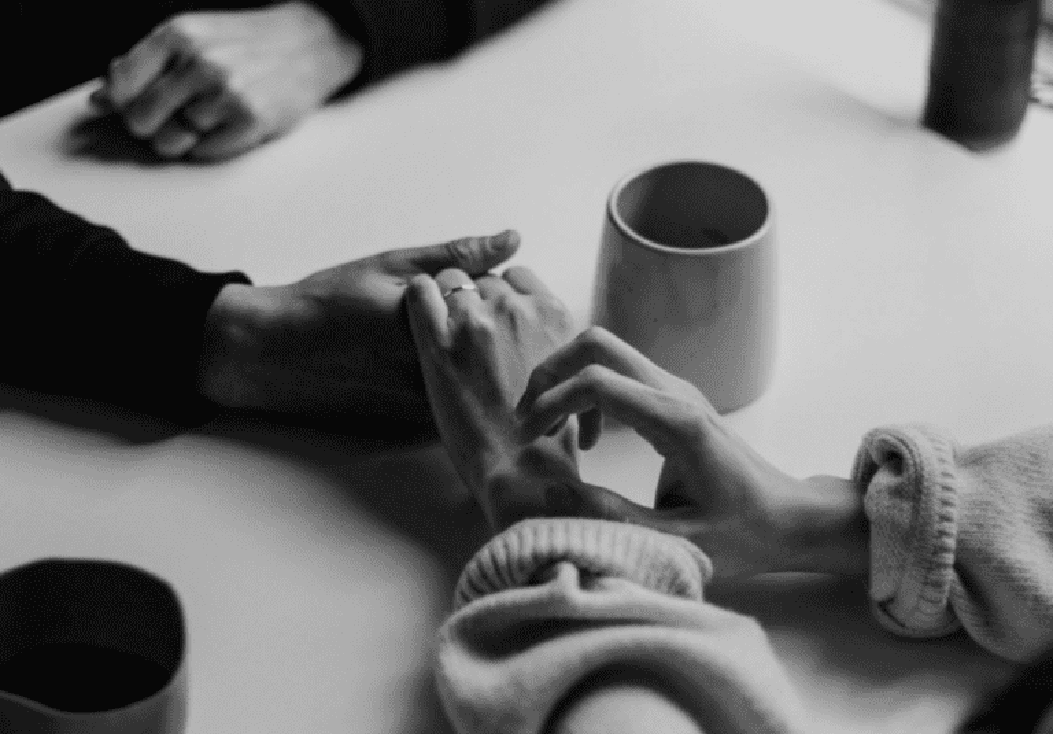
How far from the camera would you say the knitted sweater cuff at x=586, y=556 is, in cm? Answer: 87.6
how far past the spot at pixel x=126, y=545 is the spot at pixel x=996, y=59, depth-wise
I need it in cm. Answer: 22.8
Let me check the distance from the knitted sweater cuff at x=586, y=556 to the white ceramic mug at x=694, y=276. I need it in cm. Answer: 17.2
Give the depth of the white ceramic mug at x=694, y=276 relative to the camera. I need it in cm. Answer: 99.2
